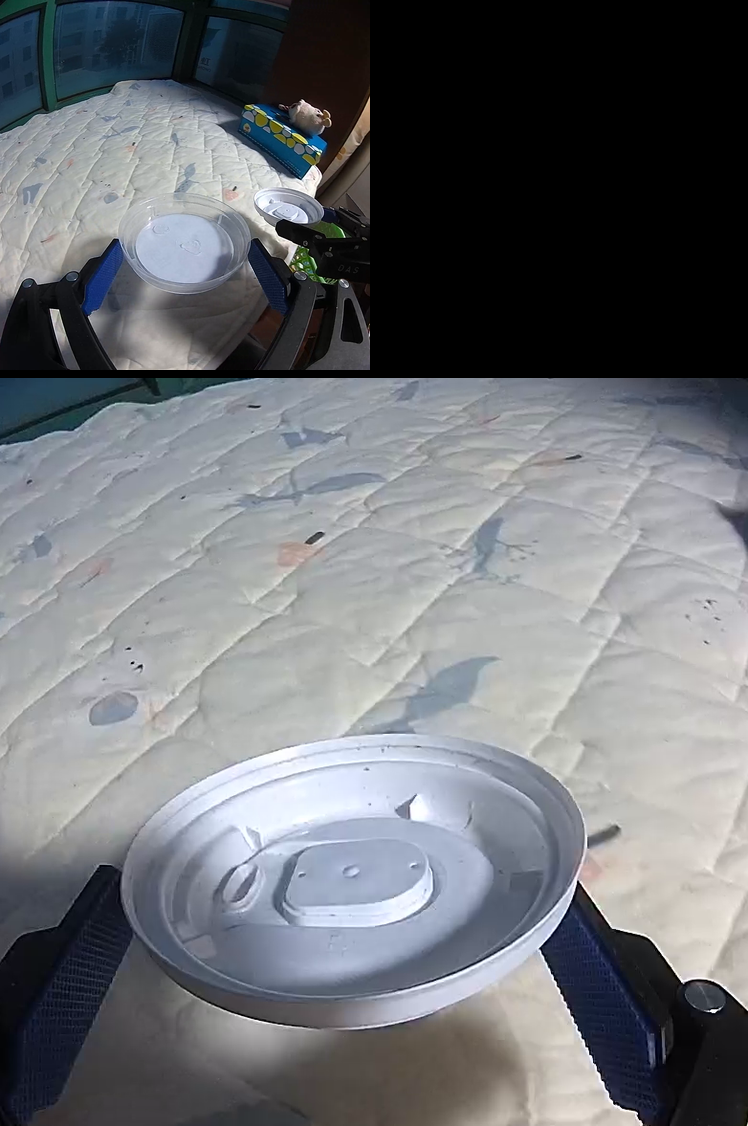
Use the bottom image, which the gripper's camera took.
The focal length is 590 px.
The depth of point column 472, row 466 exceeds that of the mat at column 424, row 557 by 5.5 centimeters.
Point column 353, row 390 sits 45.2 centimeters from the camera.
The camera is separated from point column 459, row 570 by 27.7 centimeters.
Out of point column 284, row 570 and point column 409, row 892, closest to the camera is point column 409, row 892.
Measured from the camera, the farther of point column 695, row 474 and point column 608, row 846 is point column 695, row 474.
The mat at column 424, row 557 lies at a distance from point column 409, row 892 of about 21.4 centimeters.
